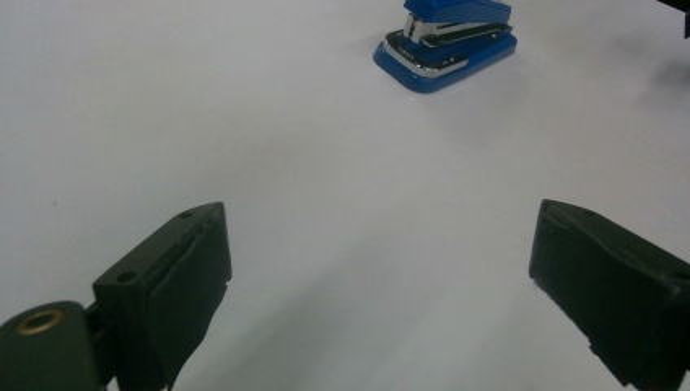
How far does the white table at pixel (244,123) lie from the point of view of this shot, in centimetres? It's 20.8 cm away.
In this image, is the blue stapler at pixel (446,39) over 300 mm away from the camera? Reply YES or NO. NO
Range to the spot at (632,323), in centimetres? 6.5 cm.
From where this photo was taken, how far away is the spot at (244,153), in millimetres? Roughly 194 mm from the viewpoint.
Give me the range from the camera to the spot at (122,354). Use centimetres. It's roughly 6.2 cm from the lens.
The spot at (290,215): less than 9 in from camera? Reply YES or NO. YES
